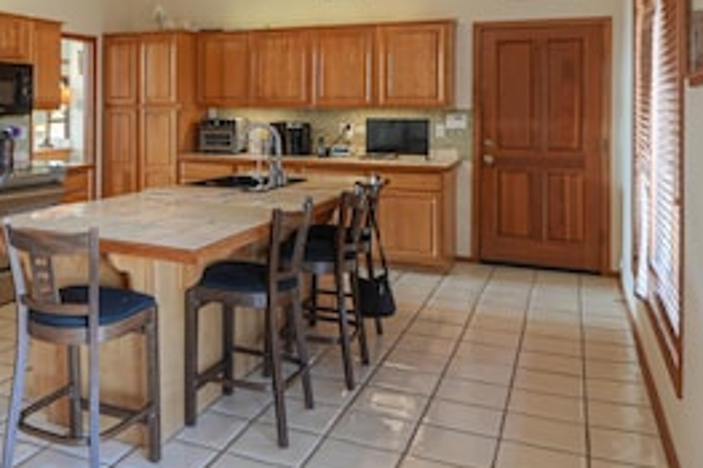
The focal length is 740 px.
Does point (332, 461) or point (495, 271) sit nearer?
point (332, 461)

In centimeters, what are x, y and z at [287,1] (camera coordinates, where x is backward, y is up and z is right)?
(-707, 229, -63)

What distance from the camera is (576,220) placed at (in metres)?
6.71

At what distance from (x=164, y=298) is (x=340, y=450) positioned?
939mm

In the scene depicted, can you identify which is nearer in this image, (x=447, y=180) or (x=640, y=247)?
(x=640, y=247)

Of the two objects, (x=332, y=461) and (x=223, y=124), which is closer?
(x=332, y=461)

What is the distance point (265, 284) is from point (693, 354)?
1.51 meters

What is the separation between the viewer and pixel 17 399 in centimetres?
263

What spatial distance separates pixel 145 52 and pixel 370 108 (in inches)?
87.2

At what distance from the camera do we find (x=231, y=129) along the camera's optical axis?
7039 millimetres

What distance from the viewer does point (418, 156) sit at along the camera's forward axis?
22.6 ft

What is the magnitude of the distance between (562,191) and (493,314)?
176 cm

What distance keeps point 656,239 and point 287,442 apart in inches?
82.3

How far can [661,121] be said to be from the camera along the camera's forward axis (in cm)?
376

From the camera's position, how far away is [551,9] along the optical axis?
21.4 ft

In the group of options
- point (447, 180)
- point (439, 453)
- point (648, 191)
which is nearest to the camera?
point (439, 453)

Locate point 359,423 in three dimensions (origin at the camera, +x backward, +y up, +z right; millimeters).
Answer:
(-3528, -806, -8)

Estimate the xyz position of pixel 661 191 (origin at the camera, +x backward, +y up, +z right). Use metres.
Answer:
(-3.77, 0.23, 1.34)

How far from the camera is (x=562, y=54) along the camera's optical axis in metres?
6.57

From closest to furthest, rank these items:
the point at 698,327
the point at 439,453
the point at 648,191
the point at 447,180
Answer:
the point at 698,327 → the point at 439,453 → the point at 648,191 → the point at 447,180

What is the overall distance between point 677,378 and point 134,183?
5158mm

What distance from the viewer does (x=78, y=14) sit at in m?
6.54

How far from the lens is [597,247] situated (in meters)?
6.69
